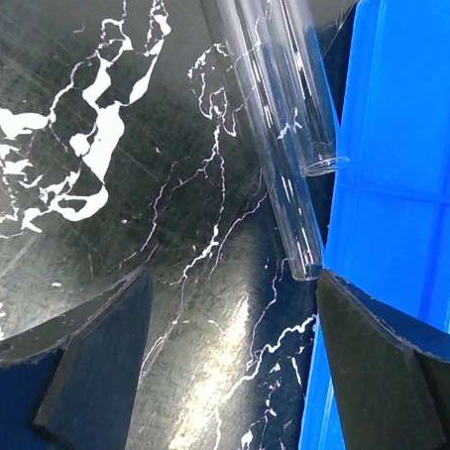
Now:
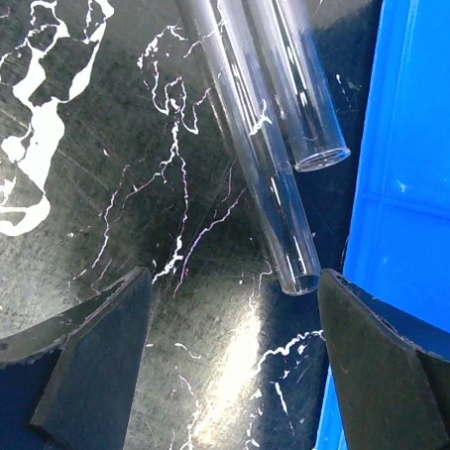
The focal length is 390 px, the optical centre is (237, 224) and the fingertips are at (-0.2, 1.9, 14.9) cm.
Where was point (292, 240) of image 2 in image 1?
[302, 233]
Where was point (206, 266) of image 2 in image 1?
[238, 252]
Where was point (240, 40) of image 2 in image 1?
[271, 60]
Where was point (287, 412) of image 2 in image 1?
[301, 384]
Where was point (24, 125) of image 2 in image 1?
[90, 124]
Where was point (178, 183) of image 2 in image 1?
[217, 178]
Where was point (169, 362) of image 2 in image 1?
[203, 337]
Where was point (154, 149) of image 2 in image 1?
[198, 148]
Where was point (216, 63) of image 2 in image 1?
[251, 77]
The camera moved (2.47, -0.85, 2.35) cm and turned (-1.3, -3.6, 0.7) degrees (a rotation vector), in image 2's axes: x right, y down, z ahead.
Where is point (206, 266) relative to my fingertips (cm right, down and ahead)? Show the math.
In image 1: (238, 252)
Lens distortion: small
Corrected for the turn = (238, 252) rotated by (1.3, 3.6, -0.7) degrees = (263, 243)
Parallax in x = 263 - 206 = 57 px
Pixels from centre = 263 - 237 = 26 px
Depth = (focal length * move right - pixels from centre * move ahead) / parallax = (390 * 2.47 - 26 * 2.35) / 57 = (963.3 - 61.1) / 57 = 902.2 / 57 = 15.8 cm
Right of the camera = (x - centre x) * depth / focal length = (206 - 237) * 15.8 / 390 = -1.3 cm
Down from the camera = (y - centre y) * depth / focal length = (266 - 224) * 15.8 / 390 = 1.7 cm
From the fingertips = (right, down, depth) - fingertips = (-1.3, 1.7, 15.8) - (-0.2, 1.9, 14.9) = (-1.1, -0.2, 0.9) cm
Between the fingers? maybe
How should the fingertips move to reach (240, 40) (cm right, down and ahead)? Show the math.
In image 1: (271, 60)
Lens distortion: small
Corrected for the turn = (271, 60) rotated by (1.3, 3.6, -0.7) degrees = (294, 48)
Parallax in x = 294 - 240 = 54 px
Pixels from centre = 294 - 237 = 57 px
Depth = (focal length * move right - pixels from centre * move ahead) / parallax = (390 * 2.47 - 57 * 2.35) / 54 = (963.3 - 133.95) / 54 = 829.35 / 54 = 15.4 cm
Right of the camera = (x - centre x) * depth / focal length = (240 - 237) * 15.4 / 390 = 0.1 cm
Down from the camera = (y - centre y) * depth / focal length = (40 - 224) * 15.4 / 390 = -7.3 cm
From the fingertips = (right, down, depth) - fingertips = (0.1, -7.3, 15.4) - (-0.2, 1.9, 14.9) = (0.3, -9.2, 0.5) cm
Between the fingers? no
